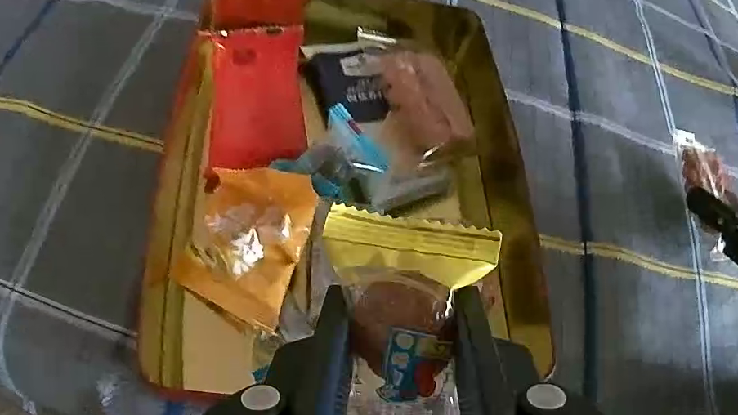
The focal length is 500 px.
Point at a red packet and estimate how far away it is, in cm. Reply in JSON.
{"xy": [259, 126], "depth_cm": 27.3}
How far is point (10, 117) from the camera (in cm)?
24.9
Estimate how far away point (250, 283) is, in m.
0.208
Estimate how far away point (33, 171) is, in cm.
23.7
